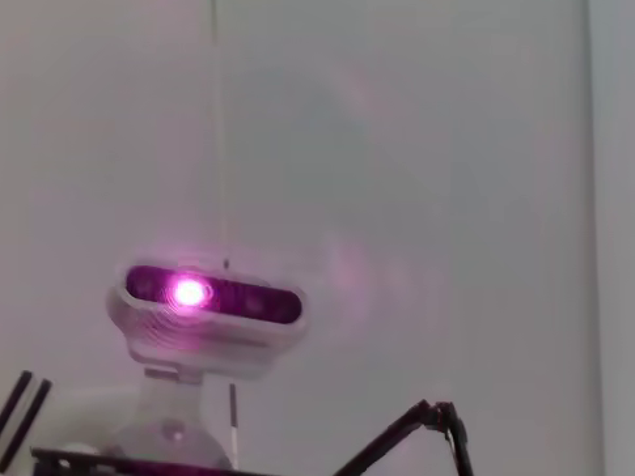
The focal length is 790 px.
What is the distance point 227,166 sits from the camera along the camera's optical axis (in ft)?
2.555

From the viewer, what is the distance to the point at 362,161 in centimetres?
80.1

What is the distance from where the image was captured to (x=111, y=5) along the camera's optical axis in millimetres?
755

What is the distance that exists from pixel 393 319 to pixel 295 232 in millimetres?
136

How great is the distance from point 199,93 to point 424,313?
31.7 centimetres

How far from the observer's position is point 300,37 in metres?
0.787

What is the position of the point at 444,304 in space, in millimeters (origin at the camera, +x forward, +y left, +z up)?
(821, -131, -68)

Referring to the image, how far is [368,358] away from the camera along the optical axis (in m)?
0.811

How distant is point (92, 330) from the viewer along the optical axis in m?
0.753

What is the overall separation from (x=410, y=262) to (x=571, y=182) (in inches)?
7.13

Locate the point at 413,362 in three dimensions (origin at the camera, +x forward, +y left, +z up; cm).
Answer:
(81.8, -9.9, -12.9)

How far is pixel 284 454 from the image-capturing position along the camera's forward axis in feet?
2.616

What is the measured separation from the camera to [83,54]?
2.467 feet

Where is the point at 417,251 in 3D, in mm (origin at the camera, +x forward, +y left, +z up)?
(814, -102, -14)

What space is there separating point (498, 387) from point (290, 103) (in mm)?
363

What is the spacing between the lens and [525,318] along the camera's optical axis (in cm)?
82.8

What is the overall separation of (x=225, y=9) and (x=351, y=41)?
0.126m

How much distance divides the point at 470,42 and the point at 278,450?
0.454m
